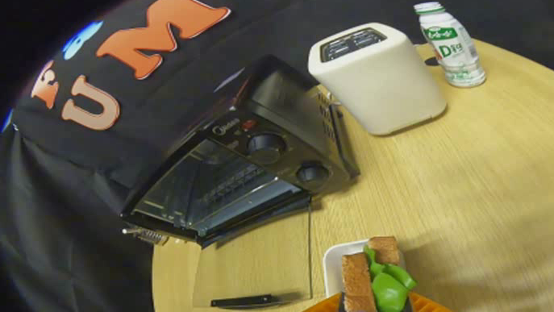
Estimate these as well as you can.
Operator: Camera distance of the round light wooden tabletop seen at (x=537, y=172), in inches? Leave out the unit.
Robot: 6.6
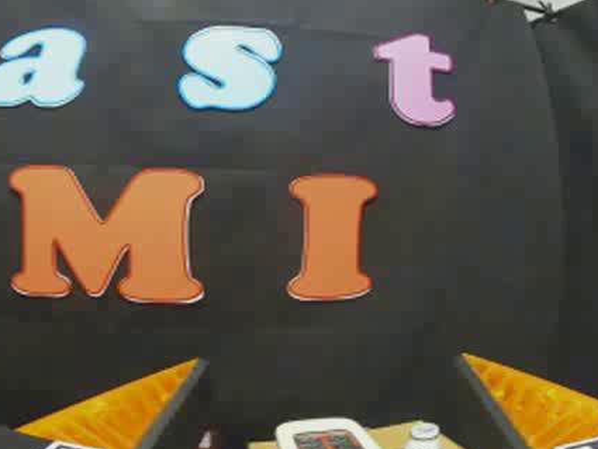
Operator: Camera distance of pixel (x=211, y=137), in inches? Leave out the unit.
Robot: 30.2
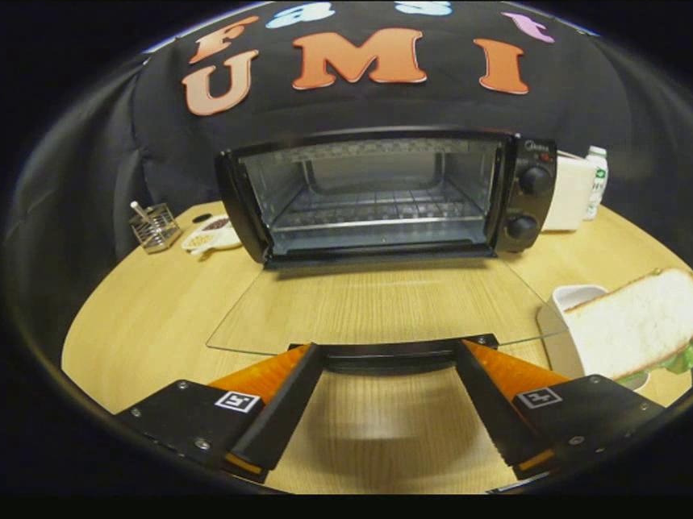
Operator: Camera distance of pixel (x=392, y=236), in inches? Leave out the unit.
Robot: 13.1
